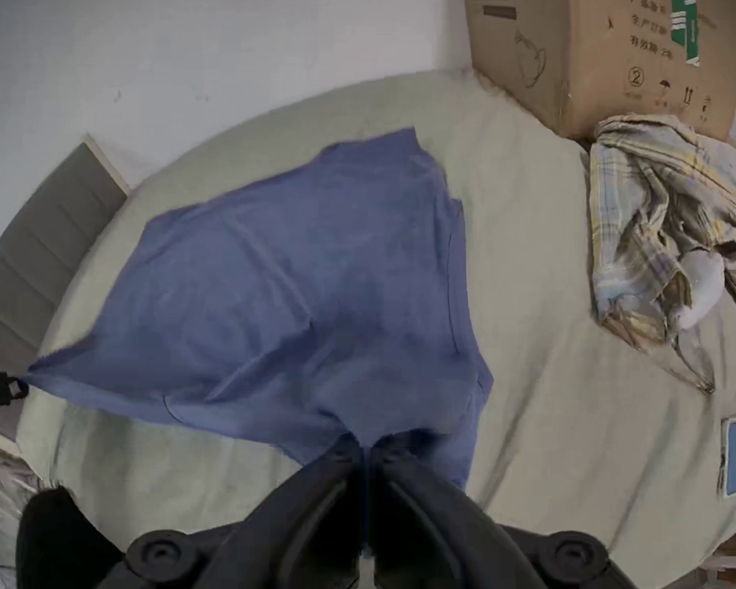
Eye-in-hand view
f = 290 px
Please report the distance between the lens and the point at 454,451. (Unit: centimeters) 17.1
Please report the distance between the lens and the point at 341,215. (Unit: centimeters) 36.1
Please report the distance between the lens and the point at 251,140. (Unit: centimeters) 71.0
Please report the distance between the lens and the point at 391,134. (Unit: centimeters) 43.5
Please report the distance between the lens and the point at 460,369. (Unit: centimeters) 21.0
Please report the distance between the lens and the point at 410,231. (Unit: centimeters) 31.3
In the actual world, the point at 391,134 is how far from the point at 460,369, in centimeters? 39.4
